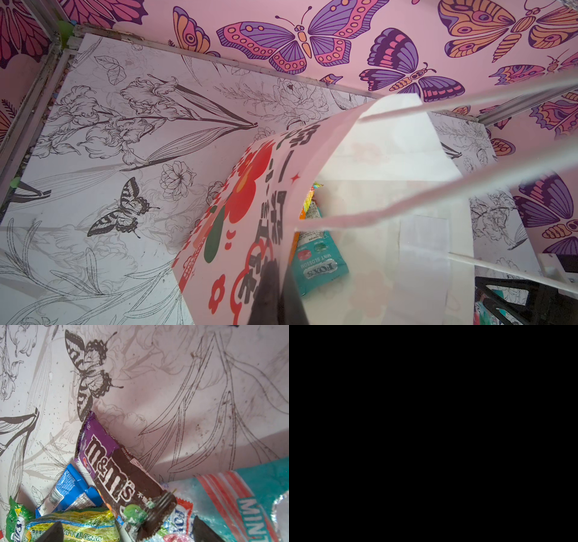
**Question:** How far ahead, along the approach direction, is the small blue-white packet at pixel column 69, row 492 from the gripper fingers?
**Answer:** approx. 0.083 m

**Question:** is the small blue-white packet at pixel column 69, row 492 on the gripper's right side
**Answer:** no

